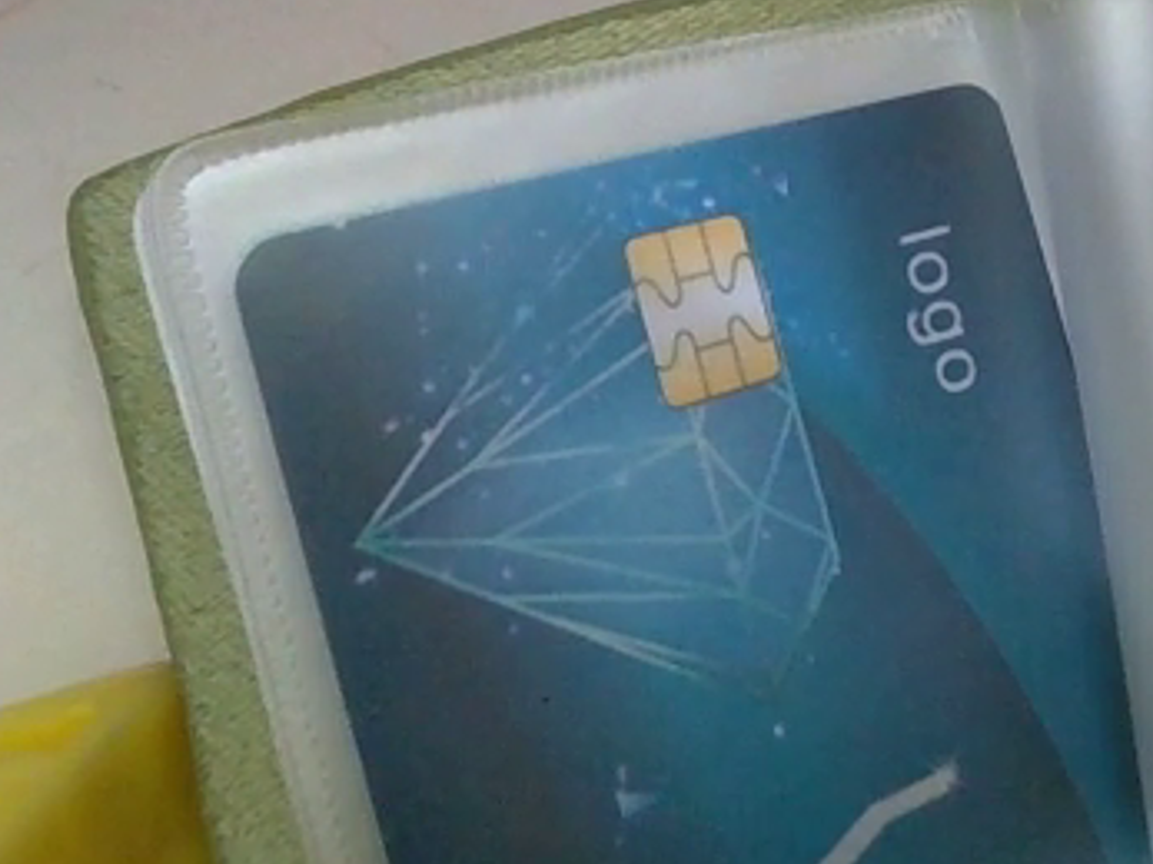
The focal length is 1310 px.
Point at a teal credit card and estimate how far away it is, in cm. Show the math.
Pixel: (689, 463)
Endpoints: (349, 718), (1102, 553)
Size in the image = √((1102 − 349)² + (718 − 553)²) = 771 px
Actual size ≈ 5.1 cm
Depth = focal length × actual size / size in the image = 1310 × 5.1 / 771 = 8.7 cm
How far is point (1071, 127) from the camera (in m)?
0.099
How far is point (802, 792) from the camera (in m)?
0.083
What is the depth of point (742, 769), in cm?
8.3
